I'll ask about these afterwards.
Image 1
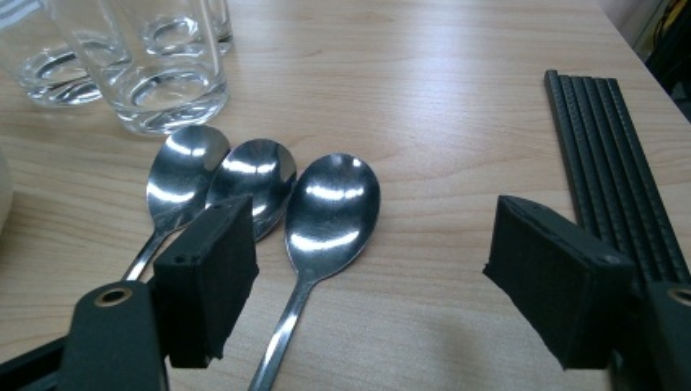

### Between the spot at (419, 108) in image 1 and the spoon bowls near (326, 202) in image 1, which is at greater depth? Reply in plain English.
The spot at (419, 108) in image 1 is the farther one.

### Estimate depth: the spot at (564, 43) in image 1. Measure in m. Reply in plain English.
The depth is 0.254 metres.

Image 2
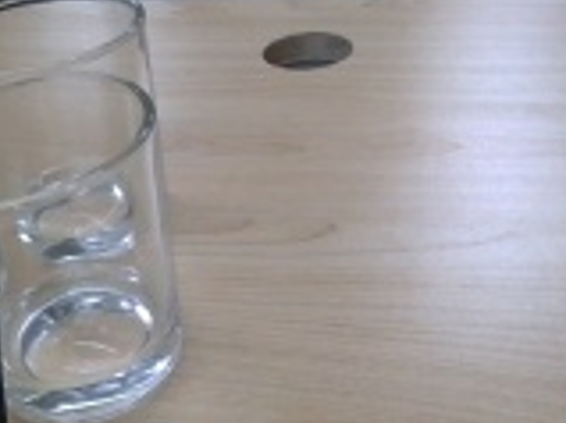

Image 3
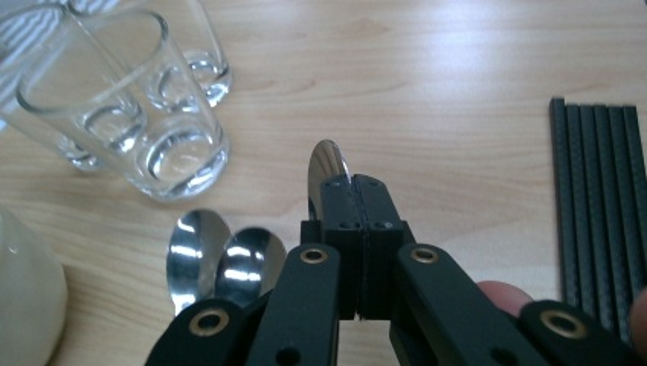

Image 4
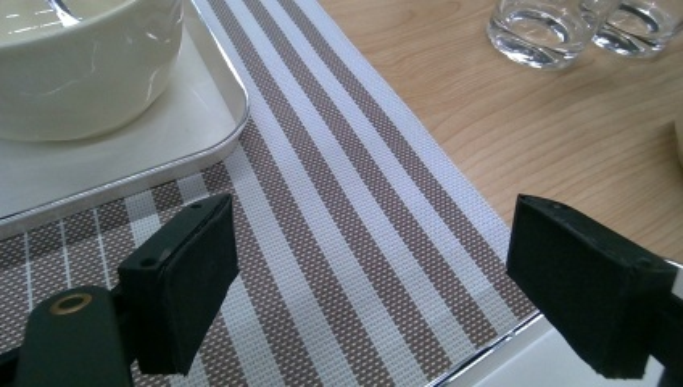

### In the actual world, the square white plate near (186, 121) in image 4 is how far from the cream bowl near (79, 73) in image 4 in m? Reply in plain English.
About 0.057 metres apart.

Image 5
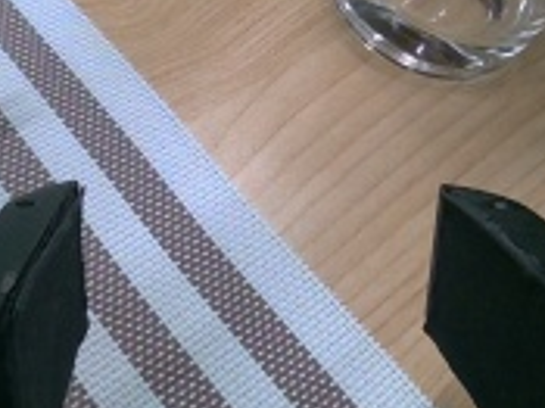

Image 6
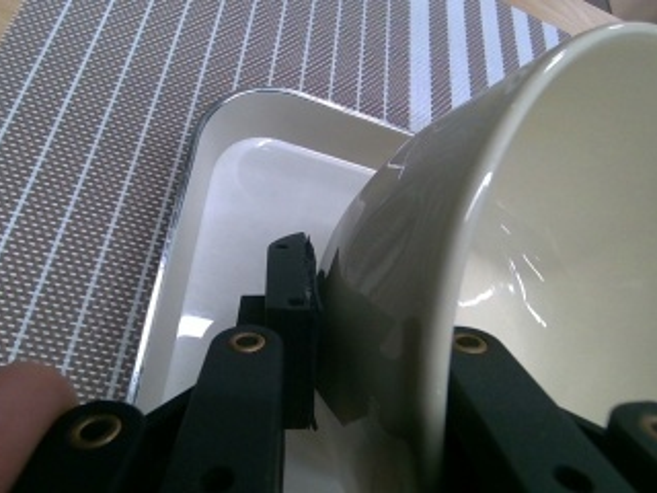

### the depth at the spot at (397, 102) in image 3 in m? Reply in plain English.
Close to 0.215 metres.

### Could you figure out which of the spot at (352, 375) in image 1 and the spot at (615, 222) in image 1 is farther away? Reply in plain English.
The spot at (615, 222) in image 1 is more distant.

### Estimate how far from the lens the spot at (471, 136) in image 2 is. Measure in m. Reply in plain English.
Maybe 0.348 metres.

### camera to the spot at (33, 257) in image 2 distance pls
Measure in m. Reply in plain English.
Maybe 0.188 metres.

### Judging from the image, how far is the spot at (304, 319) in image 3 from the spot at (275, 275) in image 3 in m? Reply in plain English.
approx 0.100 metres

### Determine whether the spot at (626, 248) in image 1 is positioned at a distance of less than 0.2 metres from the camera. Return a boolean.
true

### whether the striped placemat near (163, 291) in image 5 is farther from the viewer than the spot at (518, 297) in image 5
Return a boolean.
true

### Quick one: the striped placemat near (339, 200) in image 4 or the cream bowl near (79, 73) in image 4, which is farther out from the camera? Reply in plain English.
It's the striped placemat.

